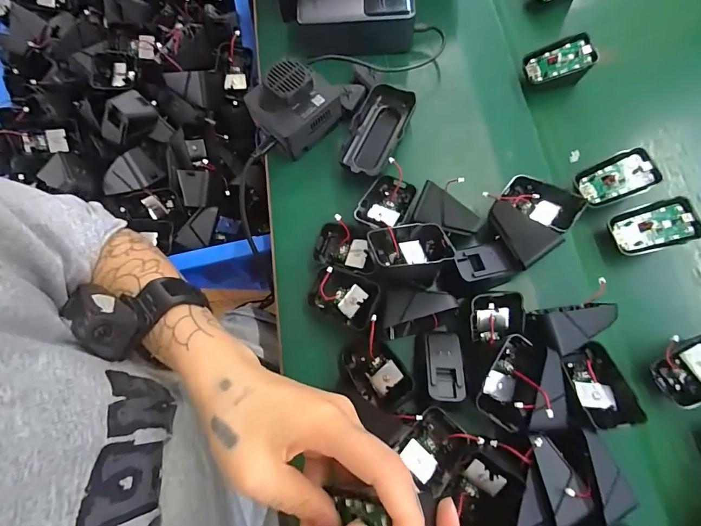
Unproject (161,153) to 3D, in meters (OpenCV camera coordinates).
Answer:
(-0.233, -0.135, 0.464)

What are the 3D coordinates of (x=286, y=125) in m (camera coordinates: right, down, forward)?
(-0.064, -0.138, 0.378)

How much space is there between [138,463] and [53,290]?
0.124 m

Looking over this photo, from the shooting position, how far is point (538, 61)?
0.428 meters

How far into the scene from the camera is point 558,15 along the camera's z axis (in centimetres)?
48.5

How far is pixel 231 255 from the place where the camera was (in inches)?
16.64

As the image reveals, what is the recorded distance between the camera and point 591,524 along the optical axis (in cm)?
27.0

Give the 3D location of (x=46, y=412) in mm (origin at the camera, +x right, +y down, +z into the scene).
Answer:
(-145, 72, 180)

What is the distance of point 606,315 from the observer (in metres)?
0.315

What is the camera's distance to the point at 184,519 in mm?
283

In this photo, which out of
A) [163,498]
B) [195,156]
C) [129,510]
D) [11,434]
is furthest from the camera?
[195,156]

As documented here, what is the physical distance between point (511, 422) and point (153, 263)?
1.033 feet

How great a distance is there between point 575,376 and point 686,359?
99mm

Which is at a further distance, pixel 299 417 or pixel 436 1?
pixel 436 1

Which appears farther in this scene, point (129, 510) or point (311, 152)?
point (311, 152)

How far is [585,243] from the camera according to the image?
0.395m

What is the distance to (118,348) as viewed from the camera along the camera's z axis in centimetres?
23.9

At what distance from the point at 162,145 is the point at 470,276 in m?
0.394

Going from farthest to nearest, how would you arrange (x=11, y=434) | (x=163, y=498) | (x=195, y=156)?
(x=195, y=156) > (x=163, y=498) > (x=11, y=434)

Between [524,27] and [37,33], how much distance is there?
647 mm

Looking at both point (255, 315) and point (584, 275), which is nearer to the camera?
point (584, 275)

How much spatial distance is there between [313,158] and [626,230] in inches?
12.67

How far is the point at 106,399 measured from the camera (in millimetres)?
212
